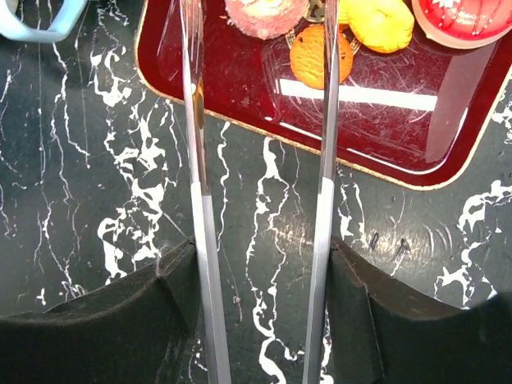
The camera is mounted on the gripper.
How far must the fingertips go to be at the tray at <420, 93>, in centimetres? Answer in a sentence. Answer: The tray at <420, 93> sits 16.5 cm from the gripper's fingertips.
